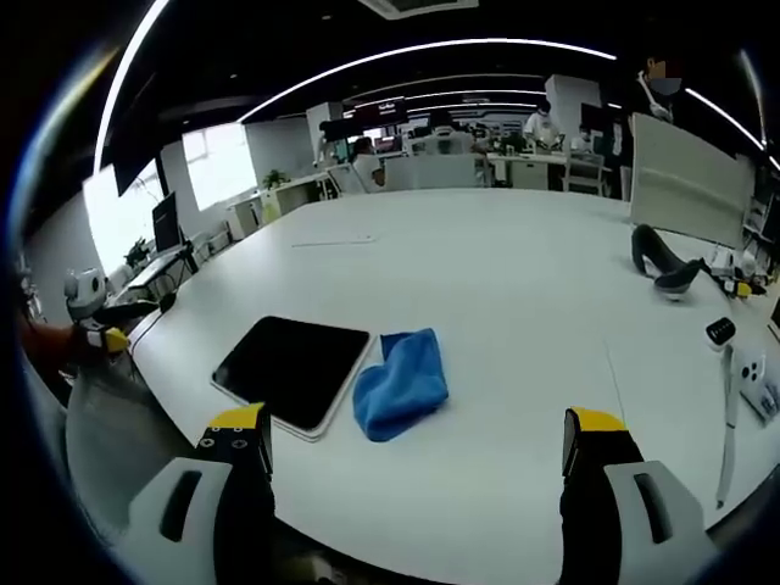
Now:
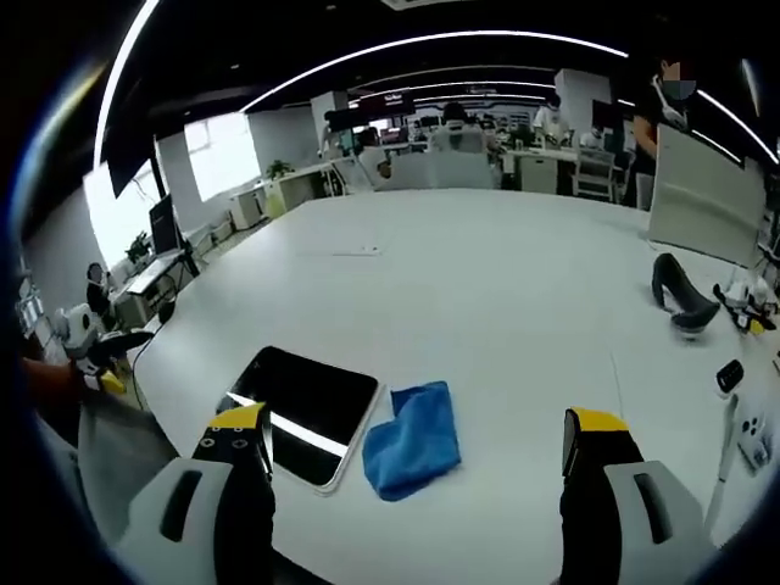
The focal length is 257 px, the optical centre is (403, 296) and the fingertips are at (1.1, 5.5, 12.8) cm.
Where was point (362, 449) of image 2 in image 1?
[352, 393]
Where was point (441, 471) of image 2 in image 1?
[430, 406]
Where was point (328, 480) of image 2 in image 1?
[317, 424]
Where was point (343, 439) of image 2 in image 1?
[333, 387]
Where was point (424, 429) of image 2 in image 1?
[412, 367]
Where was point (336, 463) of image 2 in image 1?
[326, 409]
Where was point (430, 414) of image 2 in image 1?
[418, 354]
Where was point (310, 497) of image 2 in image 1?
[299, 444]
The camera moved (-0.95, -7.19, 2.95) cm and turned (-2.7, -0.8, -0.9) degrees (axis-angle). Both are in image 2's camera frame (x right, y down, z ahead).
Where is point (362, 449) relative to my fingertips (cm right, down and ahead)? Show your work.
Same point in image 1: (352, 393)
Lens distortion: too large to triangulate
Depth: about 23.6 cm
Right of the camera: about -4.4 cm
Down from the camera: about 16.3 cm
From the fingertips = (right, down, depth) - fingertips = (-4.4, 16.3, 23.6) - (1.1, 5.5, 12.8) = (-5.5, 10.8, 10.8) cm
Between the fingers? no
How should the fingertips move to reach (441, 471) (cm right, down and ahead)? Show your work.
Same point in image 1: (430, 406)
Lens distortion: too large to triangulate
Depth: about 20.2 cm
Right of the camera: about 3.6 cm
Down from the camera: about 16.7 cm
From the fingertips = (right, down, depth) - fingertips = (3.6, 16.7, 20.2) - (1.1, 5.5, 12.8) = (2.5, 11.2, 7.4) cm
Between the fingers? no
